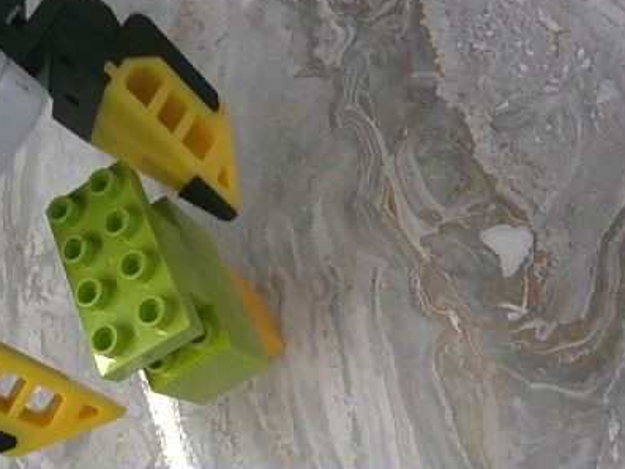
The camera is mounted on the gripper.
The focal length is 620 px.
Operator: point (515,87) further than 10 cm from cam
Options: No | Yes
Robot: Yes
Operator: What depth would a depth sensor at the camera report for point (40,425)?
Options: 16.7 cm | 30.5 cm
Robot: 16.7 cm
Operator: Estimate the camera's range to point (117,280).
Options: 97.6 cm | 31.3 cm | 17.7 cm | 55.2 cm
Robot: 17.7 cm
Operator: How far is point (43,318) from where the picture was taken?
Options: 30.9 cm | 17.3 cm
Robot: 30.9 cm
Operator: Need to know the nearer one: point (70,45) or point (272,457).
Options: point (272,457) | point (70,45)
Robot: point (70,45)
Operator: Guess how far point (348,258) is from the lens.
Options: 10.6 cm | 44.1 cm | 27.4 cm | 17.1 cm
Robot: 27.4 cm
